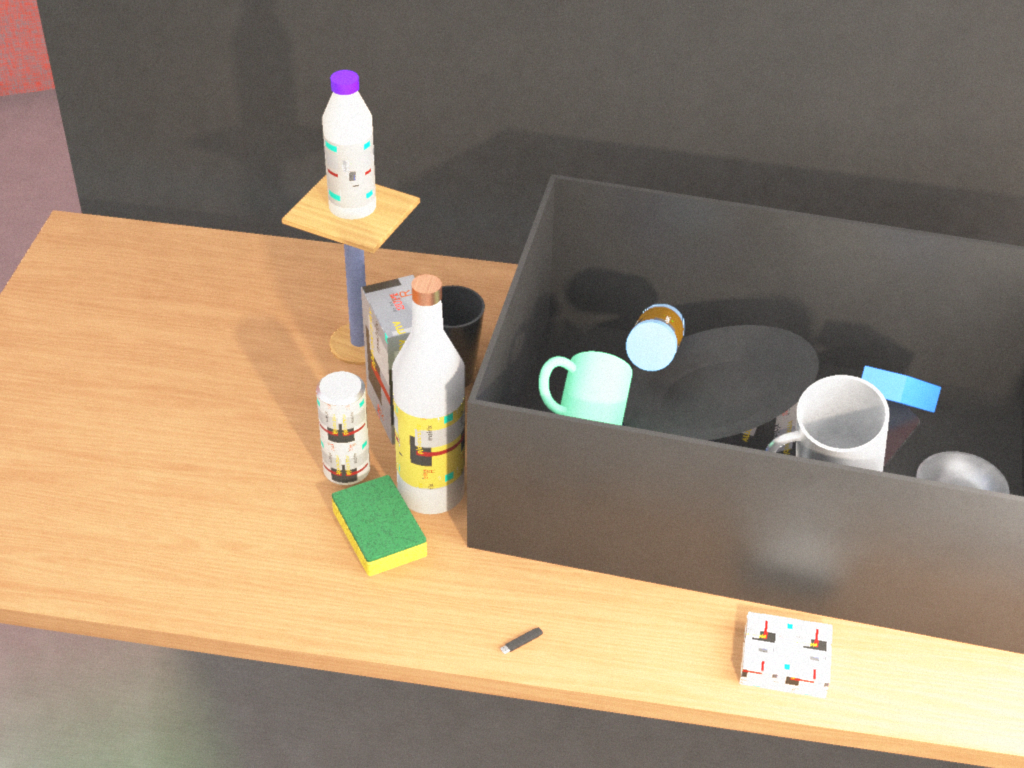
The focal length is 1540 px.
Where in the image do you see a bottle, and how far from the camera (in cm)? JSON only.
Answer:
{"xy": [429, 408], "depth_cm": 160.1}

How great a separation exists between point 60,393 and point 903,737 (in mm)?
1039

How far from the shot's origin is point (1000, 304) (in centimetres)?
178.3

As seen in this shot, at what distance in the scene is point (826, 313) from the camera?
1850mm

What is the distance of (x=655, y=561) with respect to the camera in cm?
162.4

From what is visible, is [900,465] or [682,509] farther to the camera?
[900,465]

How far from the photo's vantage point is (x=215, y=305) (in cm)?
196.5

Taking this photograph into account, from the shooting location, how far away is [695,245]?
71.93 inches

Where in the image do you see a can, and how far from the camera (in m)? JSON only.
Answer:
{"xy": [343, 428], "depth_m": 1.675}

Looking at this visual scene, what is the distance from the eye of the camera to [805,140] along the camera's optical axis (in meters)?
1.956

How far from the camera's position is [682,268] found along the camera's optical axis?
6.085ft

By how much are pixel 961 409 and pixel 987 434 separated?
0.047m

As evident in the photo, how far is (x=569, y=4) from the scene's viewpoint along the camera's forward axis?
6.164ft

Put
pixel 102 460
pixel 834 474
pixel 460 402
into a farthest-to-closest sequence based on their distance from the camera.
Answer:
pixel 102 460
pixel 460 402
pixel 834 474

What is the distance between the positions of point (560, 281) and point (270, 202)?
1.606ft

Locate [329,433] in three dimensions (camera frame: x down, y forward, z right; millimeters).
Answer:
(54, 1685, -200)

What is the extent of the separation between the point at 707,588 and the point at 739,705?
14.4 cm

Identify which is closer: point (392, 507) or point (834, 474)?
point (834, 474)

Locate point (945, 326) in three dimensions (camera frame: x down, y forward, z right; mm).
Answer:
(-68, 1823, 514)
